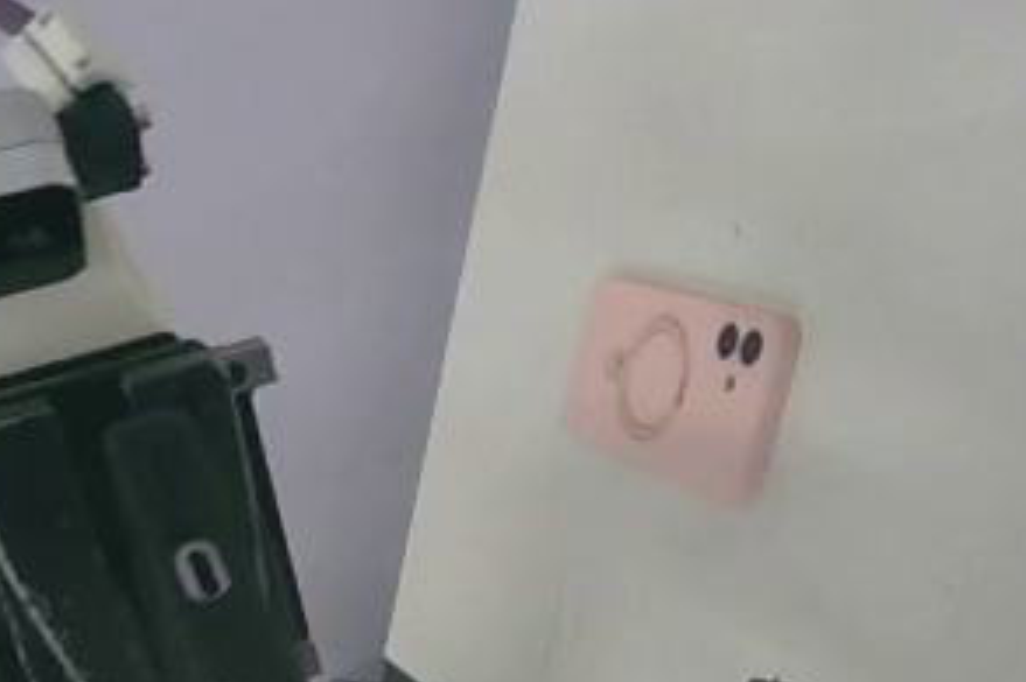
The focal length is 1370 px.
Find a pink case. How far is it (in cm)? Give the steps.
Position in the image: (677, 372)
Edges: (658, 473), (703, 294)
Size in the image = √((703 - 658)² + (473 - 294)²) = 185 px
Actual size ≈ 8.1 cm
Depth = focal length · actual size / size in the image = 1370 · 8.1 / 185 = 60.0 cm
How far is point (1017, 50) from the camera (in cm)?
45.4
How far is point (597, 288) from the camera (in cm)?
67.8
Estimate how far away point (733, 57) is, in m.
0.609
